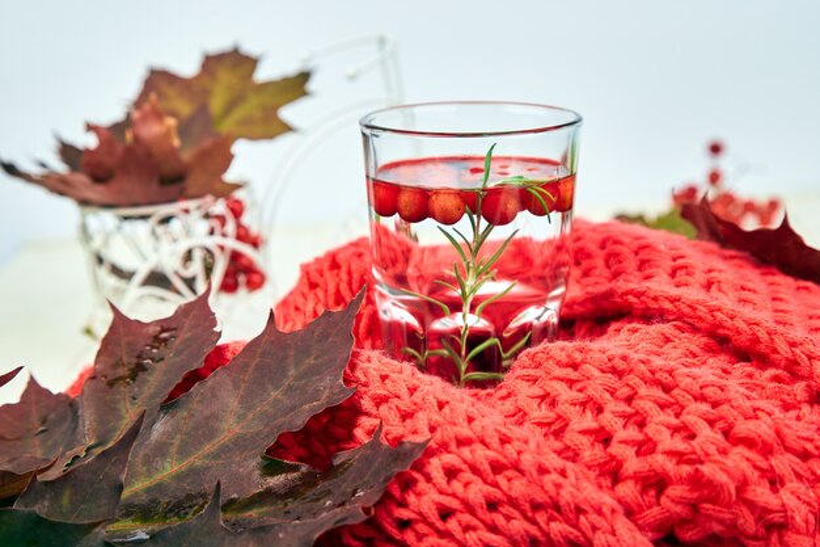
Query: What is the longest measurement of the clear glass tumbler at <470, 231>? A rough figure will do. Tell me briefly.
Result: Roughly 9 centimetres.
Query: What length does the rosemary sprig at <476, 281> have? A rough figure will do. Tell me briefly.
Result: Best guess, 8 centimetres.
Query: Am I right that the clear glass tumbler at <470, 231> is wider than 14 centimetres?
Result: no
Query: Report the longest visible dimension of the glass rim at <548, 127>. A rough figure will do. Answer in a sentence.
Result: I'd put the glass rim at <548, 127> at 7 centimetres.
Query: Tell me if the rosemary sprig at <476, 281> would slide into a 5.2 centimetres opening without touching the sides.
Result: yes
